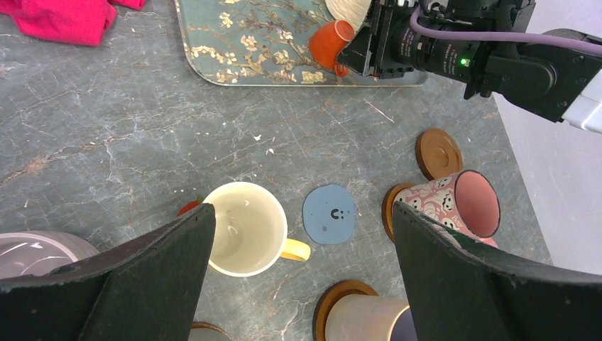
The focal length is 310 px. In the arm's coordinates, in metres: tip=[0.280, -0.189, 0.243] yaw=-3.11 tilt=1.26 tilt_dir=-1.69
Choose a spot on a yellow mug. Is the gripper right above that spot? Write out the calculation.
Yellow mug: pixel (251, 241)
Where the gripper would land: (213, 250)
Gap right in the picture ≈ 0.035 m
Gap up in the picture ≈ 0.008 m
Picture right, in the arm's axes = (cos(yaw), sin(yaw)) = (cos(-3.11), sin(-3.11)) = (-1.000, -0.032)
Picture up, in the arm's axes = (-sin(yaw), cos(yaw)) = (0.032, -1.000)
Move = gap right · picture right + gap up · picture up = 0.035 · (-1.000, -0.032) + 0.008 · (0.032, -1.000) = (-0.035, -0.009) m
New position = tip + move = (0.280, -0.189) + (-0.035, -0.009) = (0.245, -0.198) m
Length of the move = √((-0.035)² + (-0.009)²) = 0.036 m
Lined up (within 0.02 m)? 0.036 ≥ 0.02, so no
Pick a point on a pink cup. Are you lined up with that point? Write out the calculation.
Pink cup: pixel (456, 199)
Where the gripper would land: (213, 250)
Gap right in the picture ≈ 0.254 m
Gap up in the picture ≈ 0.058 m
Picture right, in the arm's axes = (cos(yaw), sin(yaw)) = (cos(-3.11), sin(-3.11)) = (-1.000, -0.032)
Picture up, in the arm's axes = (-sin(yaw), cos(yaw)) = (0.032, -1.000)
Move = gap right · picture right + gap up · picture up = 0.254 · (-1.000, -0.032) + 0.058 · (0.032, -1.000) = (-0.252, -0.066) m
New position = tip + move = (0.280, -0.189) + (-0.252, -0.066) = (0.028, -0.255) m
Length of the move = √((-0.252)² + (-0.066)²) = 0.260 m
Lined up (within 0.02 m)? 0.260 ≥ 0.02, so no
